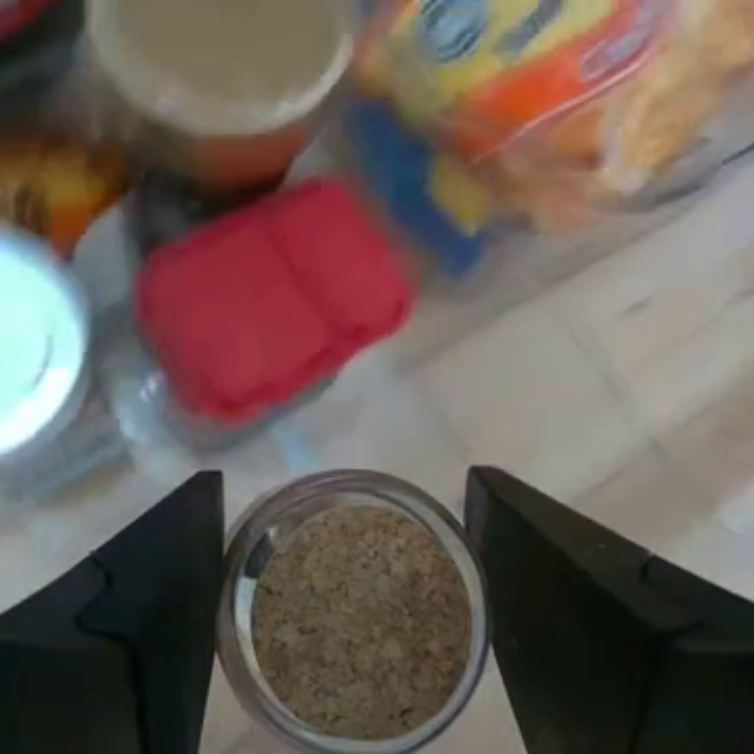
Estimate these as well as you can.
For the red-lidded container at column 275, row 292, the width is 48 millimetres.
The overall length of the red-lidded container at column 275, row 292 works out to 68 millimetres.
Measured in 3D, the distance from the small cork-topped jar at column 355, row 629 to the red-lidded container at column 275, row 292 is 100 millimetres.
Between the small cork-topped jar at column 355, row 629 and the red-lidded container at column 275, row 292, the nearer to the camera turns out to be the small cork-topped jar.
